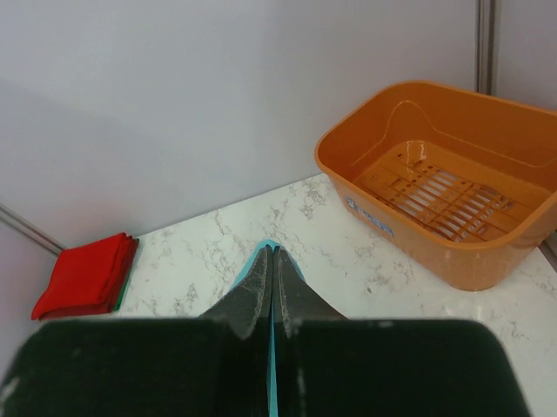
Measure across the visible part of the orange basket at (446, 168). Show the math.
Real span ~ 38.5 cm
Edges: (368, 101), (548, 232)
Span in the image = sqrt((548 - 368)**2 + (232 - 101)**2) = 223 px
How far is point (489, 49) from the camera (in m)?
0.624
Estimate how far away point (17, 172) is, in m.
0.814
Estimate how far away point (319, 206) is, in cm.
78.7
